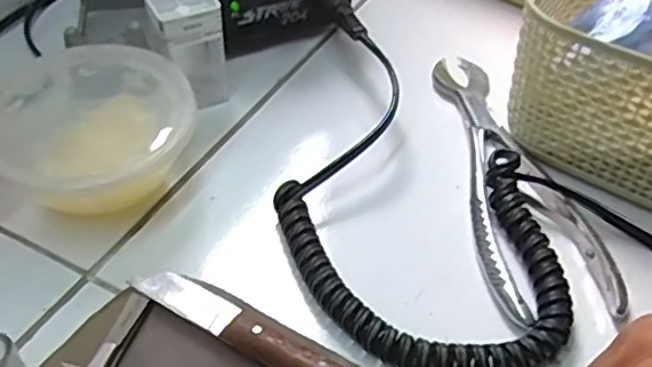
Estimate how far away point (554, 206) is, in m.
0.351
